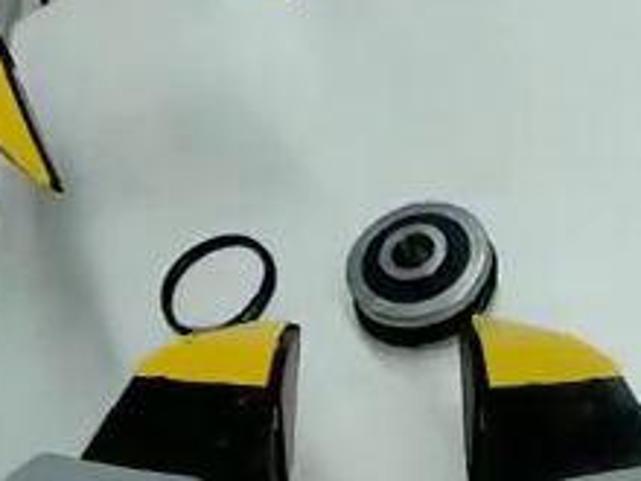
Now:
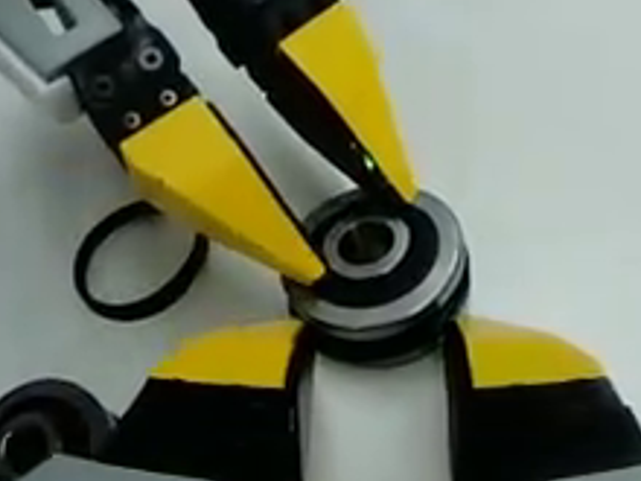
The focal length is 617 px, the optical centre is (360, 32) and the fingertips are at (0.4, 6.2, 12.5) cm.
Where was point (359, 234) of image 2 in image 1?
[407, 244]
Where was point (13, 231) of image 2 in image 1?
[91, 271]
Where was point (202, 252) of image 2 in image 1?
[272, 275]
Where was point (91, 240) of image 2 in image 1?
[174, 273]
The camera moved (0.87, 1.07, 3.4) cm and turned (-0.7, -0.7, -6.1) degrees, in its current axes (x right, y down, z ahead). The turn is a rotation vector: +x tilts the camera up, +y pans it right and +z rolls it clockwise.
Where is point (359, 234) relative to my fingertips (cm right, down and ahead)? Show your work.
Same point in image 1: (407, 244)
Lens distortion: small
Without the rotation = (407, 244) rotated by (0.7, 0.7, 6.1) degrees = (392, 240)
Parallax in x = 392 - 359 = 33 px
Pixels from centre = 392 - 360 = 32 px
Depth = (focal length × move right - pixels from centre × move ahead) / parallax = (617 × 0.87 - 32 × 3.4) / 33 = (536.79 - 108.8) / 33 = 427.99 / 33 = 13.0 cm
Right of the camera = (x - centre x) × depth / focal length = (359 - 360) × 13.0 / 617 = 0.0 cm
Down from the camera = (y - centre y) × depth / focal length = (234 - 32) × 13.0 / 617 = 4.3 cm
Offset = (right, down, depth) - fingertips = (0.0, 4.3, 13.0) - (0.4, 6.2, 12.5) = (-0.4, -1.9, 0.5) cm
If I closed now, would that point be between the fingertips? maybe
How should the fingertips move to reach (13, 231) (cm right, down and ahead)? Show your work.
Same point in image 1: (91, 271)
Lens distortion: too large to triangulate
Depth by eye ≈ 18.4 cm
Right of the camera ≈ -12.2 cm
Down from the camera ≈ 7.0 cm
Offset = (right, down, depth) - fingertips = (-12.2, 7.0, 18.4) - (0.4, 6.2, 12.5) = (-12.6, 0.8, 5.9) cm
If I closed now, would that point be between the fingertips? no
